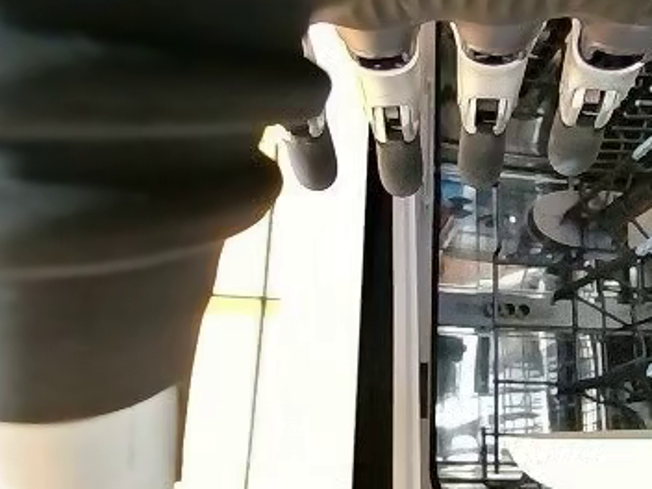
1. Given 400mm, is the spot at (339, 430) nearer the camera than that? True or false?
True
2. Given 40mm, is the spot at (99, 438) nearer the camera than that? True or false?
False
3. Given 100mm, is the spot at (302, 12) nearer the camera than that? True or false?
True
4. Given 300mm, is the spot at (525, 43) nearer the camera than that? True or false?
True
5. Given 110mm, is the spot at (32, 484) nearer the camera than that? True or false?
True
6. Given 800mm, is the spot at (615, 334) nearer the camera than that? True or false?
True
